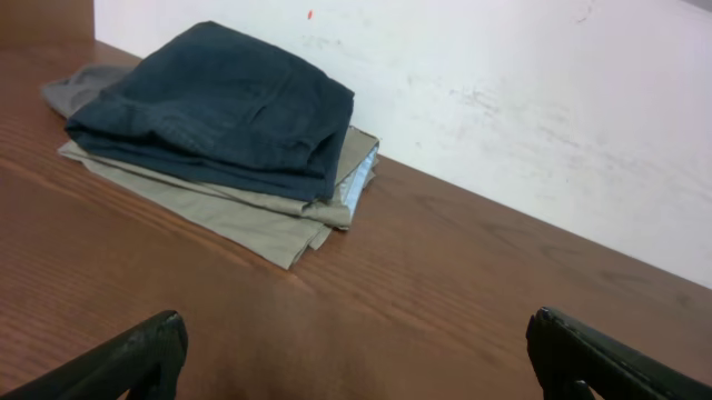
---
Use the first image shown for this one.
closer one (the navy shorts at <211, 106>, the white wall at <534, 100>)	The navy shorts
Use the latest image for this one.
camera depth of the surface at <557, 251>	55 cm
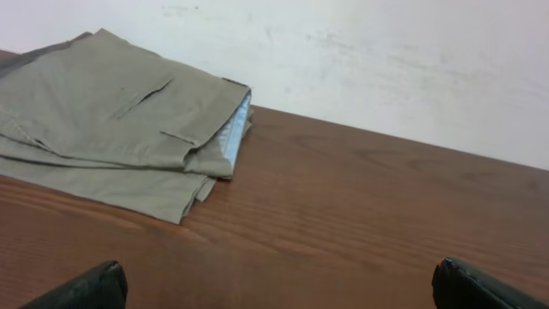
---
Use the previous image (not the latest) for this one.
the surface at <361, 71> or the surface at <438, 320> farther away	The surface at <361, 71>
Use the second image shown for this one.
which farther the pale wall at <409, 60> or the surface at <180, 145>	The pale wall at <409, 60>
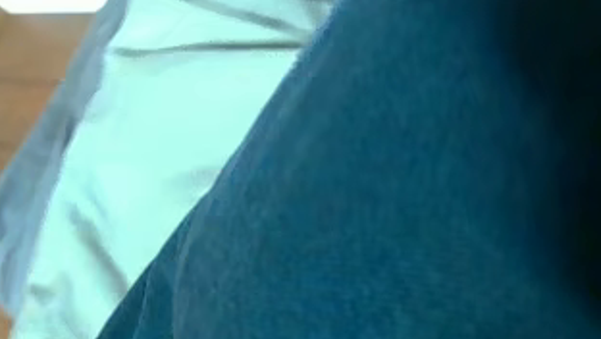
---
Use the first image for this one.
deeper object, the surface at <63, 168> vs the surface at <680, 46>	The surface at <680, 46>
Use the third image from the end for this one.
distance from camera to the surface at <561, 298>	45 cm
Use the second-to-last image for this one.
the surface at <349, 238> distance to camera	36 cm
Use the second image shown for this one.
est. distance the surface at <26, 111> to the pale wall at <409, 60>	55 cm
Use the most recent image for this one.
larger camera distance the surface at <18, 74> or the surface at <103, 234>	The surface at <18, 74>
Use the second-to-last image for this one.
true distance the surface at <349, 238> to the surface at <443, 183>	25 cm
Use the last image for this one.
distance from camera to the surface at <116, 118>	39 cm
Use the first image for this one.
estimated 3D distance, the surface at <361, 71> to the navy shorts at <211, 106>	24 cm
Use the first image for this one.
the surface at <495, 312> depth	38 cm
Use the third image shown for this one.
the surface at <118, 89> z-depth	39 cm
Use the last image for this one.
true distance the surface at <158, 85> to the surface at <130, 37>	5 cm
